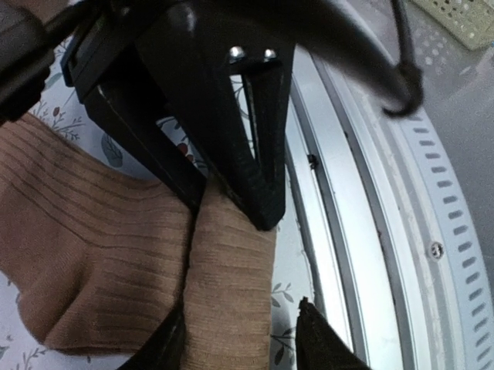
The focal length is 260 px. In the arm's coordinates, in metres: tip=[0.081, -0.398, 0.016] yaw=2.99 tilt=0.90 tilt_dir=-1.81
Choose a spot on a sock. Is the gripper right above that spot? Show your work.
Sock: at (95, 237)
Where the gripper would land: (245, 314)
Offset right in the picture ≈ -0.067 m
Offset up in the picture ≈ 0.029 m
Picture right, in the arm's axes = (cos(yaw), sin(yaw)) = (cos(2.99), sin(2.99)) = (-0.989, 0.151)
Picture up, in the arm's axes = (-sin(yaw), cos(yaw)) = (-0.151, -0.989)
Move = offset right × picture right + offset up × picture up = -0.067 × (-0.989, 0.151) + 0.029 × (-0.151, -0.989) = (0.062, -0.039) m
Goal = tip + move = (0.081, -0.398) + (0.062, -0.039) = (0.143, -0.437) m
Distance to move = √(0.062² + (-0.039)²) = 0.073 m
Lined up (within 0.02 m)? 0.073 ≥ 0.02, so no
